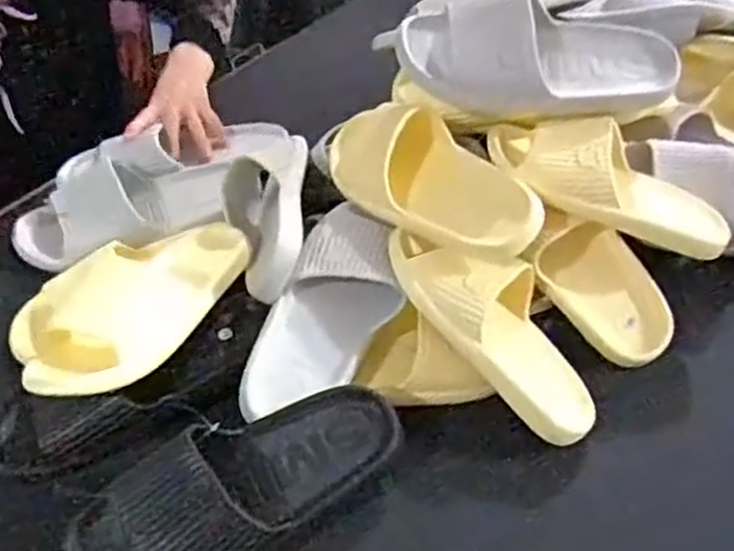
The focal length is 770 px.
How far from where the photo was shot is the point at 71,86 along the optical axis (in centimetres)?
117.6

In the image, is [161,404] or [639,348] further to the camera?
[639,348]

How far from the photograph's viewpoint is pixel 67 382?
2.103 ft

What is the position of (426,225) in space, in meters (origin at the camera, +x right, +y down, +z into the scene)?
(0.056, -0.047, 0.726)

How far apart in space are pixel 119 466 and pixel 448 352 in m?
0.300

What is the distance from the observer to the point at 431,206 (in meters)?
0.738

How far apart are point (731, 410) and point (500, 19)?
426mm

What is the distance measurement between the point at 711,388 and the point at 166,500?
1.683 ft

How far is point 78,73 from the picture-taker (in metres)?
1.179

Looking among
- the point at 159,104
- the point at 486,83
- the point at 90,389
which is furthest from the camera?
the point at 159,104

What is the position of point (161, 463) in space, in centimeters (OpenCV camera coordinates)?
(-16.8, 15.4, 63.5)

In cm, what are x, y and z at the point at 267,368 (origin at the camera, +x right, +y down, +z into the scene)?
(-8.9, 8.4, 70.0)

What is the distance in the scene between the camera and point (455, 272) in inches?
27.62

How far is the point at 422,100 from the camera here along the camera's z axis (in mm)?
740

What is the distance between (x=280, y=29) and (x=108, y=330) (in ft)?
4.229

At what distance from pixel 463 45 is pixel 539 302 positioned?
0.260m

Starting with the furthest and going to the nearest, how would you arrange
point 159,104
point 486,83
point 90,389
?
point 159,104 > point 486,83 > point 90,389

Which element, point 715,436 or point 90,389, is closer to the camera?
point 90,389

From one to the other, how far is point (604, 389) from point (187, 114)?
1.994 feet

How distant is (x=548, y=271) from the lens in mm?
748

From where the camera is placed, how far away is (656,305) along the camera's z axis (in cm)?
74.8

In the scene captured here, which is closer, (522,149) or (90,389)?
(90,389)

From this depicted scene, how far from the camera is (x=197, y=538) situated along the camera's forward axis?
614mm
